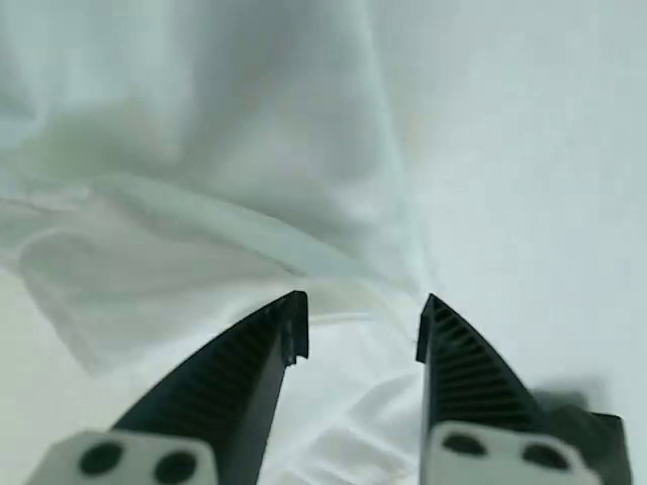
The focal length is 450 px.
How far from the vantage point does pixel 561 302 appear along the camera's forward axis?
182 millimetres

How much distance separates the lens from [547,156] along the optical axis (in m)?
0.16

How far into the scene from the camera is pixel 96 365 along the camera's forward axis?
14.7 centimetres

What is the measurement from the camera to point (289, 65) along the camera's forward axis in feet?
0.43

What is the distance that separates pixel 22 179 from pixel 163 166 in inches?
1.46

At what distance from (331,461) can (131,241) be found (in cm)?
11.3

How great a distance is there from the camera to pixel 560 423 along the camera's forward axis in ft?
0.61

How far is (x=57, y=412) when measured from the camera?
0.15m

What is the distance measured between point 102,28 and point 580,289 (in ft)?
0.61

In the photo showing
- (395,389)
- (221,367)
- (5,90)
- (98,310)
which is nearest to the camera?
(221,367)

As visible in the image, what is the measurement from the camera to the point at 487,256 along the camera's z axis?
167 mm

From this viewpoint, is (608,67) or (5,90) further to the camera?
(608,67)

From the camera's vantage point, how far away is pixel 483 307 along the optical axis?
0.573 feet

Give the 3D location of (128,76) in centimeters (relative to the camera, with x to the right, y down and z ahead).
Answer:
(-5.5, -4.5, 12.3)

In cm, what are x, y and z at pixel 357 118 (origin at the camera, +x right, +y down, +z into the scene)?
(0.8, -3.8, 14.1)

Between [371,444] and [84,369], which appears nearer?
[84,369]

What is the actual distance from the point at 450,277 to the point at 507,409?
85 mm

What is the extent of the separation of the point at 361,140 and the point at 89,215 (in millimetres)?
84

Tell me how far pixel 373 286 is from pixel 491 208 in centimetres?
5.0

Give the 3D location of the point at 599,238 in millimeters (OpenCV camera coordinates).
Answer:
(102, -1, 175)

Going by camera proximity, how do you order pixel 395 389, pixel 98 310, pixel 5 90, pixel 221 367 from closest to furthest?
pixel 221 367
pixel 5 90
pixel 98 310
pixel 395 389

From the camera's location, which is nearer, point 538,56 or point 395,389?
point 538,56

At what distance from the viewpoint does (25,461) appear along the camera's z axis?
0.506ft
